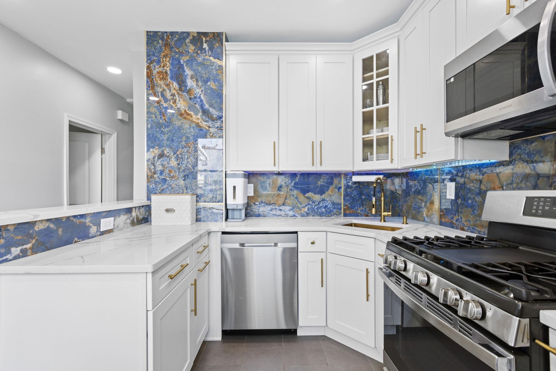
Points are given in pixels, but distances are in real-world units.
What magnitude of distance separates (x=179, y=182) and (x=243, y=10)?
5.09 ft

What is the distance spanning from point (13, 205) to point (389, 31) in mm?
3640

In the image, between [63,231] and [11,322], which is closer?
[11,322]

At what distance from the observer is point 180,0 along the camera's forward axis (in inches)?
77.6

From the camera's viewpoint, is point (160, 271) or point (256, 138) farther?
point (256, 138)

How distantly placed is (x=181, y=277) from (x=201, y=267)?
0.40m

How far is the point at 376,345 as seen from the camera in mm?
1841

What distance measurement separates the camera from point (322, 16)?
2.16m

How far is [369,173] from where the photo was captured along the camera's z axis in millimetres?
2678

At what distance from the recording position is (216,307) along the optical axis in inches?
82.7

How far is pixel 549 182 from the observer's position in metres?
1.23

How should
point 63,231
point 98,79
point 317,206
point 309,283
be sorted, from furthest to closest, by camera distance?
point 98,79 → point 317,206 → point 309,283 → point 63,231

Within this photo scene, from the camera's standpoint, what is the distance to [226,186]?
243cm

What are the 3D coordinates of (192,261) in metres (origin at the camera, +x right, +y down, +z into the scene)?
(-0.56, 0.50, 1.70)

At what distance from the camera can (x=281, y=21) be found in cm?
222

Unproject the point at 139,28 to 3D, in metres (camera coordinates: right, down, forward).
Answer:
(-1.25, -1.41, 2.34)

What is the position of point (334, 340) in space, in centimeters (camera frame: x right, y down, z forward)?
(46, 126, 211)

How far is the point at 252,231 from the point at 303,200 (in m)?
0.80

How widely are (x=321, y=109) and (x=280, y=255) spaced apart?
1.36 meters

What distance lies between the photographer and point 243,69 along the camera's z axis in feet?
7.91

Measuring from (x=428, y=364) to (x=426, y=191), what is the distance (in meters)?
1.51

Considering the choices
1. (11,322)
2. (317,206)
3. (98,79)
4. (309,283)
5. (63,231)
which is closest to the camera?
(11,322)

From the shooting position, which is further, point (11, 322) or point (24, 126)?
point (24, 126)
